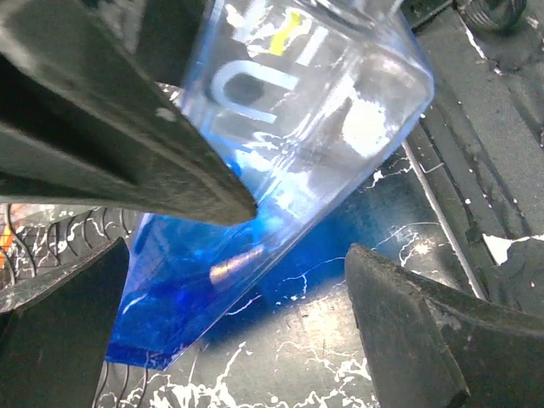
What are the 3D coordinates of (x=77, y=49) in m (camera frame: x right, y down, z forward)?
(-0.035, -0.028, 0.064)

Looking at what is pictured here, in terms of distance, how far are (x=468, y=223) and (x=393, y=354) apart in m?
0.12

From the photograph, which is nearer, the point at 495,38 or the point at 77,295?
the point at 77,295

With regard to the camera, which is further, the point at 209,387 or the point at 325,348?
the point at 209,387

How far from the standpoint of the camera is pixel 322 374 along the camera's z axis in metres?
0.23

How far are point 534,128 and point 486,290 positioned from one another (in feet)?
0.27

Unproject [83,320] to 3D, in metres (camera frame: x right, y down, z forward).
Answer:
(-0.056, 0.035, 0.104)

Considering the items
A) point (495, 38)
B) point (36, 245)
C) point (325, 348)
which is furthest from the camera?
point (36, 245)

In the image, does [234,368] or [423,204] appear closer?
[423,204]

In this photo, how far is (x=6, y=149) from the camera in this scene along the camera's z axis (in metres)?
0.09

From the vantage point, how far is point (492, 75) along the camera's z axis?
0.20 meters

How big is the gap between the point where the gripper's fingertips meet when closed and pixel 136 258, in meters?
0.04

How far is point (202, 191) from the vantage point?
0.10 metres

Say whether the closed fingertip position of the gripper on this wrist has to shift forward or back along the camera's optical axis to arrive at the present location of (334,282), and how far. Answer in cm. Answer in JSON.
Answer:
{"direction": "forward", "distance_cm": 8.8}

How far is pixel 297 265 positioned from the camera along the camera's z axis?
0.826 ft

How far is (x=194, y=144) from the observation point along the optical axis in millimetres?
90

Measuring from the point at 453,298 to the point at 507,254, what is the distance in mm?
118

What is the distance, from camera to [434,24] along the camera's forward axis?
216mm

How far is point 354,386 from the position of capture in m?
0.22

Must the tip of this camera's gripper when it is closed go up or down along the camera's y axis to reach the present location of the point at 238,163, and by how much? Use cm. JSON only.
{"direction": "up", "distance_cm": 3.2}

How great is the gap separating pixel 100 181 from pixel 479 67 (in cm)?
19.8

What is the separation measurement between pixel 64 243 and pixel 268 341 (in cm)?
31.8

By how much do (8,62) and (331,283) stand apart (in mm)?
206

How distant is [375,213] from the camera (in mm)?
226

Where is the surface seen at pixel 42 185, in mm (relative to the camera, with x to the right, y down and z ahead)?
(-65, -5, 98)

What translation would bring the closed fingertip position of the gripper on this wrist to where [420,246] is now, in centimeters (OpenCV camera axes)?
(9.7, 0.4, 6.2)

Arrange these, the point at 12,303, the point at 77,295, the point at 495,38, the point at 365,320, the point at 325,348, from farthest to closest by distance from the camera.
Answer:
the point at 325,348 > the point at 495,38 > the point at 365,320 > the point at 77,295 > the point at 12,303
